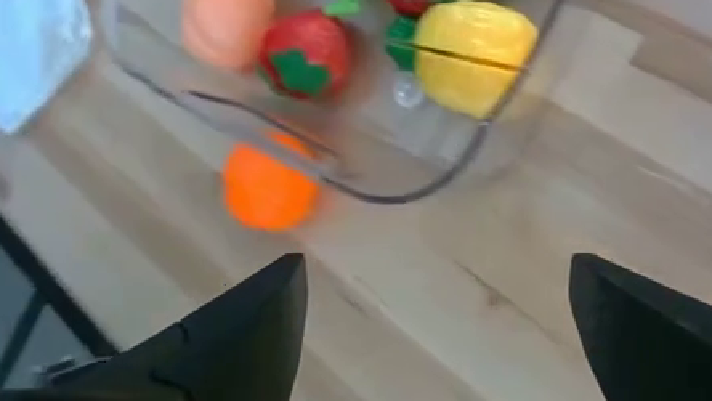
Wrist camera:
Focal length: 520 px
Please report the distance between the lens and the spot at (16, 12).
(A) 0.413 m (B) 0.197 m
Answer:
(A) 0.413 m
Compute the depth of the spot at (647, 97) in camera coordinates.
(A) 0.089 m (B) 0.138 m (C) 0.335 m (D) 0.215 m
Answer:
(D) 0.215 m
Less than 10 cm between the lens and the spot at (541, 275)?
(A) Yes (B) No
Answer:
(B) No
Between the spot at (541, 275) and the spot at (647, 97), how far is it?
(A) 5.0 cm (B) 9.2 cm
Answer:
(B) 9.2 cm
